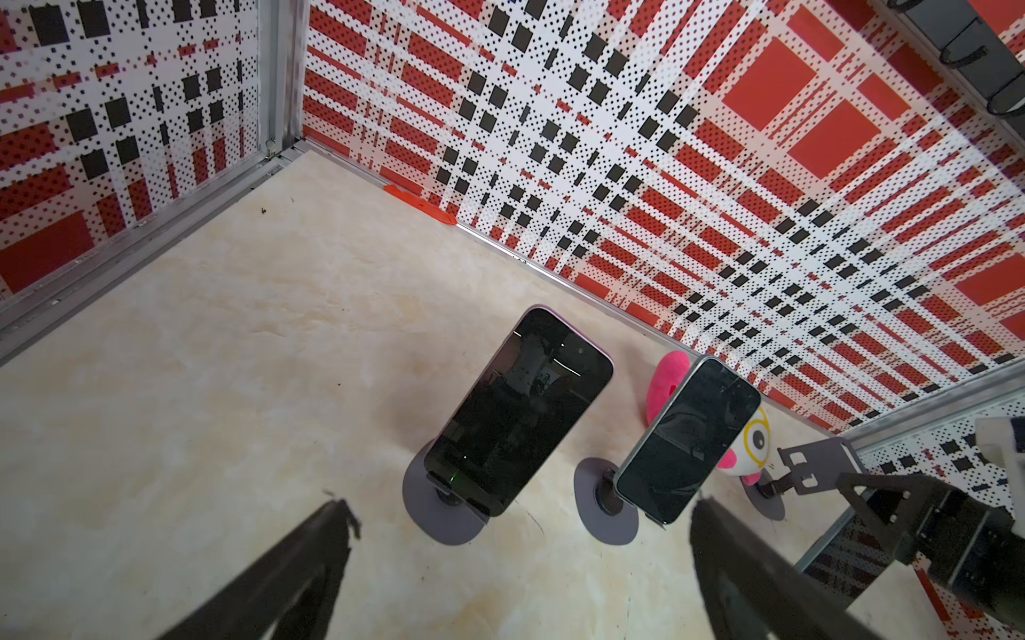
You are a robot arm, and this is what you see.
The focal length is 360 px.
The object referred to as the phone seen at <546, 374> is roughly 14.6 centimeters long.
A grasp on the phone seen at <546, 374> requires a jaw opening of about 7.0 centimeters.
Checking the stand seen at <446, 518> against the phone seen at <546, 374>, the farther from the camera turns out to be the stand.
